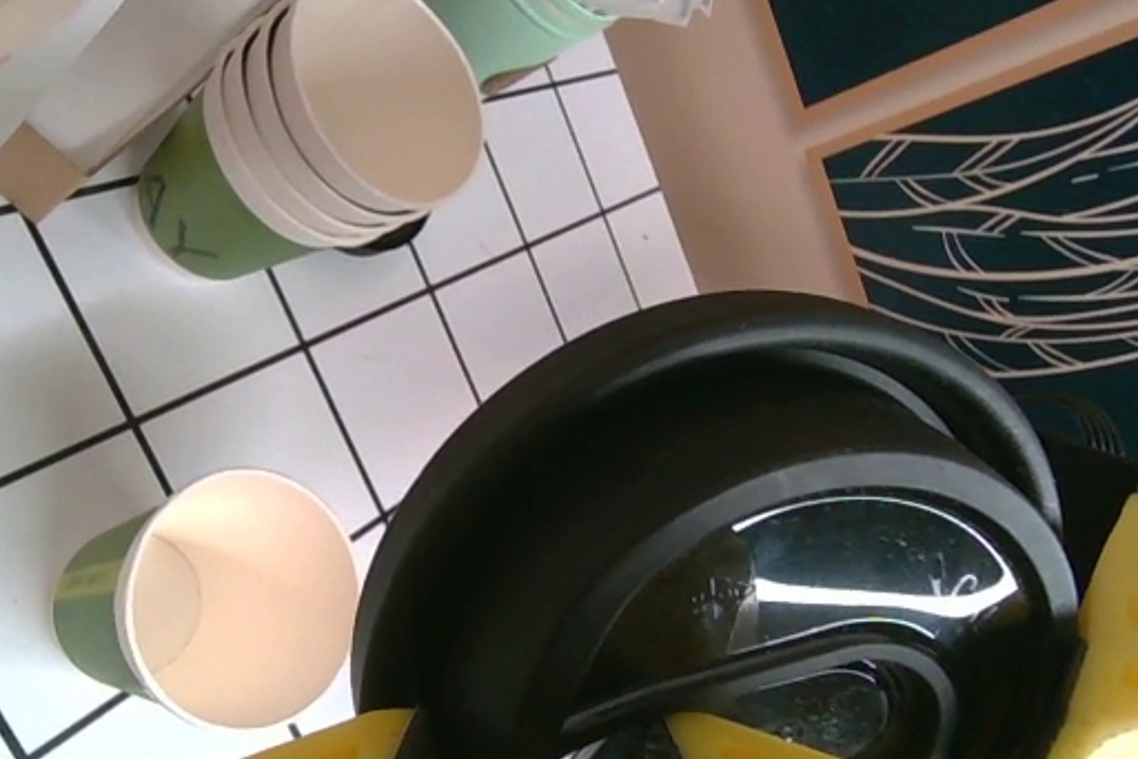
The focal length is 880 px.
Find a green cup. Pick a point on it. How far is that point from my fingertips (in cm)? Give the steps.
Where the fingertips would meet: at (541, 750), depth ≈ 9.4 cm
Green cup: at (200, 225), depth ≈ 35.9 cm
Forward = object depth − fingertip depth = 35.9 − 9.4 = 26.5 cm
Right of the fingertips ≈ -13.6 cm
Down from the fingertips ≈ -11.9 cm
Straight-line distance = √(forward² + right² + down²) = √(26.5² + (-13.6)² + (-11.9)²) = 32.1 cm
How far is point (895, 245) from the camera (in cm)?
70.6
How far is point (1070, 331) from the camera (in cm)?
65.7
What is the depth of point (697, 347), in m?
0.09
